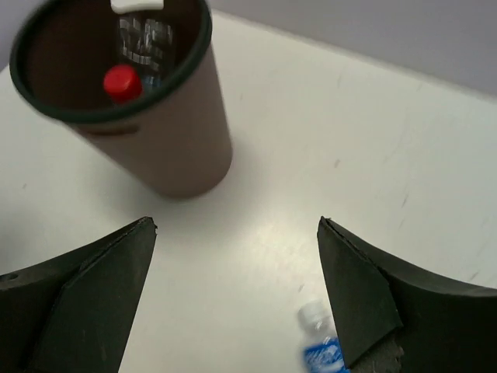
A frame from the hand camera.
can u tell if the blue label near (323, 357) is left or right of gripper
right

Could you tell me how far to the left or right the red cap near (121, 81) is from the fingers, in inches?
4.4 left

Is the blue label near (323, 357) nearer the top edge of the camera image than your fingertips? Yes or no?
No

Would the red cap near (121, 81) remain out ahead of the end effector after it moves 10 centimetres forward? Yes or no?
Yes

